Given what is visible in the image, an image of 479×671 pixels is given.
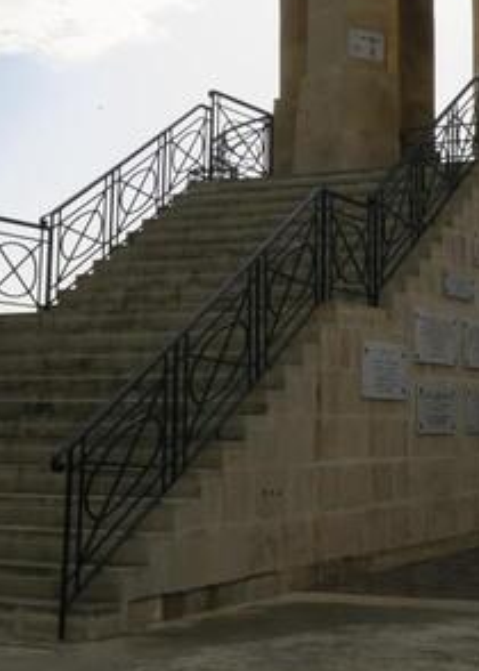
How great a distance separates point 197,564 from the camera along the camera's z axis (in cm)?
884

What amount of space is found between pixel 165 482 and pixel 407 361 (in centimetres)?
335

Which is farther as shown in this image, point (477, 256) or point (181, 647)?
point (477, 256)

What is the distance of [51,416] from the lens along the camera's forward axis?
35.5 ft

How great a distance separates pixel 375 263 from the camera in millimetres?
11774

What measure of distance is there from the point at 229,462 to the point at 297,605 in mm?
1037

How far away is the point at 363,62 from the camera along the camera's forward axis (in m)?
18.6

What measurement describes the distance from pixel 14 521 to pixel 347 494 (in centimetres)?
277

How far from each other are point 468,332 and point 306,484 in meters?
3.58

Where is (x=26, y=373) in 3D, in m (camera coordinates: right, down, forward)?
(-1.82, 0.31, 11.86)

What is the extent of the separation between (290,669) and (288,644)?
0.72m

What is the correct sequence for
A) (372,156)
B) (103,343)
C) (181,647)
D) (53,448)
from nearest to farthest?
1. (181,647)
2. (53,448)
3. (103,343)
4. (372,156)

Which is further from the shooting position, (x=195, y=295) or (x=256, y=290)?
(x=195, y=295)

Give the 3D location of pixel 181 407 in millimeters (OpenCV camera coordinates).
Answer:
(-418, 514, 10016)

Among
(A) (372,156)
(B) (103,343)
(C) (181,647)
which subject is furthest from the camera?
(A) (372,156)

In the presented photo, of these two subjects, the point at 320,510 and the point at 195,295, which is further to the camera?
the point at 195,295

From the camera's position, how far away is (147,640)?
25.9 feet

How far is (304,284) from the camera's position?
35.8 ft

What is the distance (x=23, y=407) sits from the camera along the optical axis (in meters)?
11.1

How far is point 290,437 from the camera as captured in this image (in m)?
10.0

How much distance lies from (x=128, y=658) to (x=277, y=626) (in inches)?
48.6

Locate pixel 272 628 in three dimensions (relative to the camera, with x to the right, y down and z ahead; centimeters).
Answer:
(20, 171, 819)

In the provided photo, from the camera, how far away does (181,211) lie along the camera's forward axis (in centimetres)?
1580
